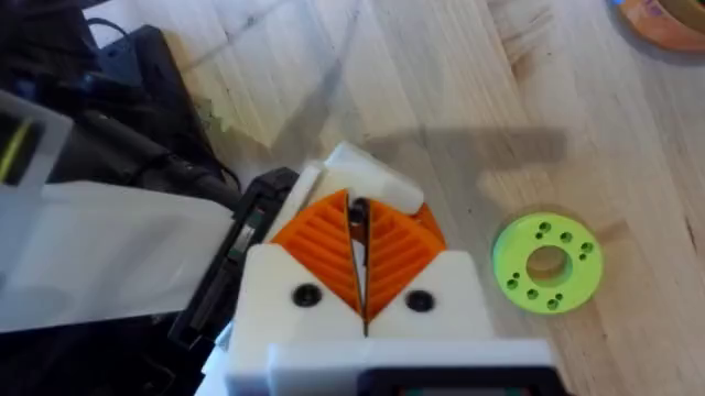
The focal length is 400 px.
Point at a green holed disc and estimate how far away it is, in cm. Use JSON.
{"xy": [549, 290], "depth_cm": 34.9}
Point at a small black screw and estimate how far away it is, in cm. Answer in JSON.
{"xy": [306, 295], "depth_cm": 13.9}
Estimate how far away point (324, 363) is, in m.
0.11
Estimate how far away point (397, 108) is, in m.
0.37
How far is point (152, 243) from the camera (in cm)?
16.9
